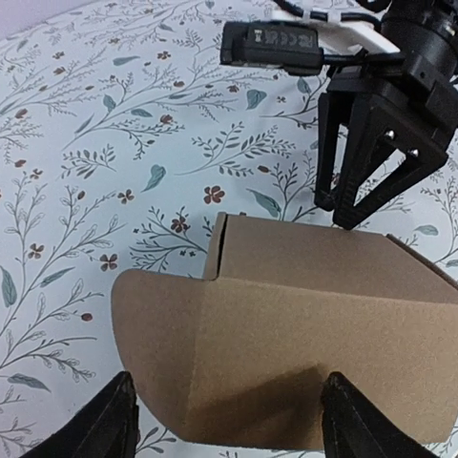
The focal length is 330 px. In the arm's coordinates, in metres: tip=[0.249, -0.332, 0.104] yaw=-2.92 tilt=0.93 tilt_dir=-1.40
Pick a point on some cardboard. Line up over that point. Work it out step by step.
Cardboard: pixel (230, 353)
Spot straight below the gripper: (230, 391)
Offset right in the picture: about 0.000 m
Offset up in the picture: about 0.012 m
Picture right, in the arm's axes = (cos(yaw), sin(yaw)) = (cos(-2.92), sin(-2.92)) = (-0.976, -0.220)
Picture up, in the arm's axes = (-sin(yaw), cos(yaw)) = (0.220, -0.976)
Move = offset right * picture right + offset up * picture up = 0.000 * (-0.976, -0.220) + 0.012 * (0.220, -0.976) = (0.003, -0.012) m
Goal = tip + move = (0.249, -0.332) + (0.003, -0.012) = (0.252, -0.344) m
Length of the move = sqrt(0.003^2 + (-0.012)^2) = 0.012 m
Lined up already (within 0.02 m)? 0.012 < 0.02, so yes
